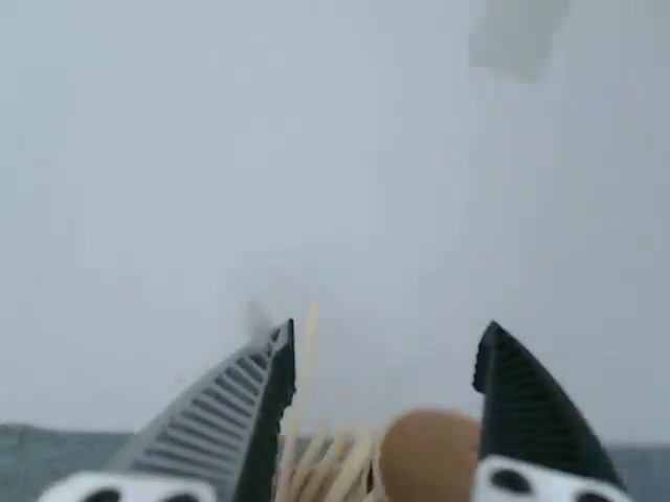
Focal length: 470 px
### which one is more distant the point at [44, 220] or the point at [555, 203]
the point at [555, 203]

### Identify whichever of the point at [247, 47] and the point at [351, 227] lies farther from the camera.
the point at [351, 227]

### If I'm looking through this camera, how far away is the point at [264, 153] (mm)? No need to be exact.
320 millimetres

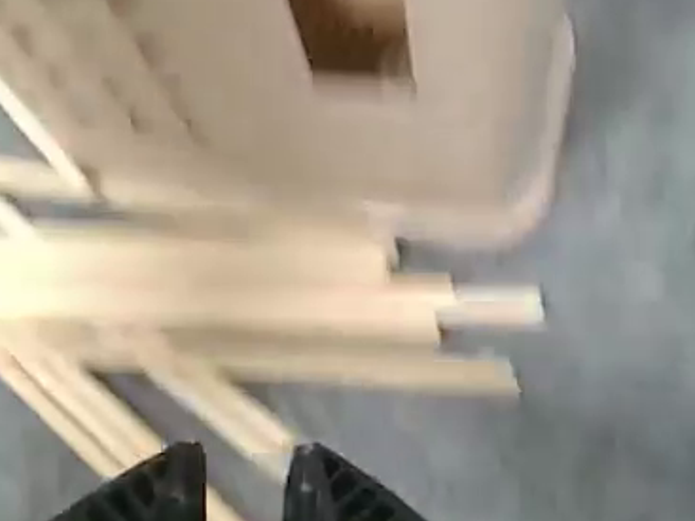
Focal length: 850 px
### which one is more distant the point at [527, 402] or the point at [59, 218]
the point at [59, 218]

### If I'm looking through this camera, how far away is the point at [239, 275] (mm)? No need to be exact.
238 millimetres

